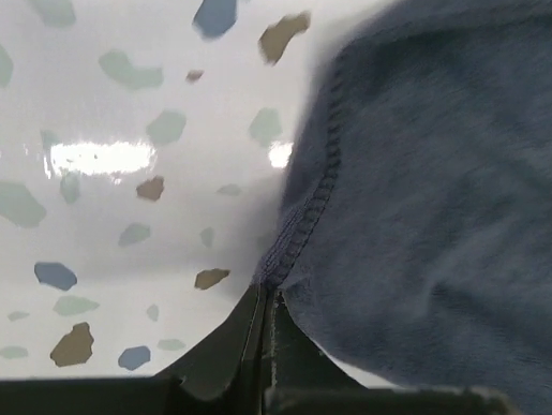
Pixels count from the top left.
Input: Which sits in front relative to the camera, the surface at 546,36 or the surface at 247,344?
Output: The surface at 247,344
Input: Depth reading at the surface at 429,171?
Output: Approximately 6.6 inches
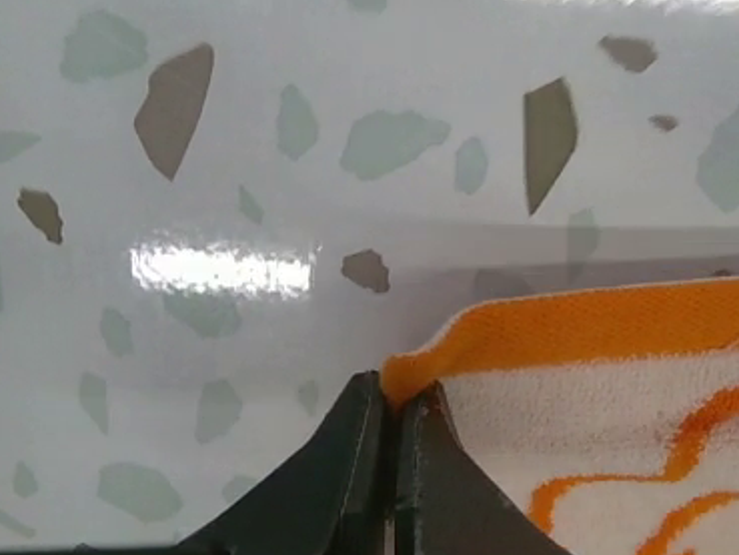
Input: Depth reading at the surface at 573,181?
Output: Approximately 6.1 inches
